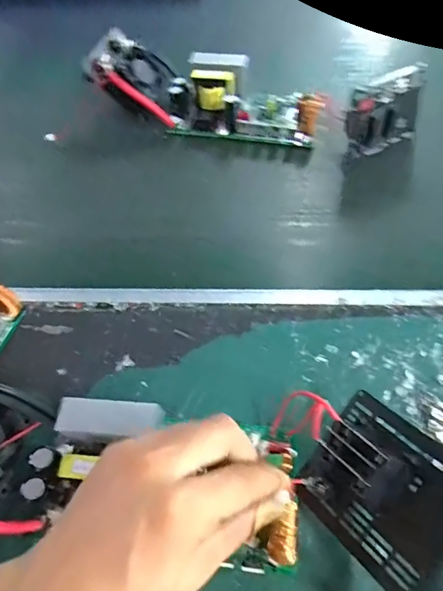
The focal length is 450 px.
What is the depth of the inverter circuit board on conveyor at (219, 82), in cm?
55.8
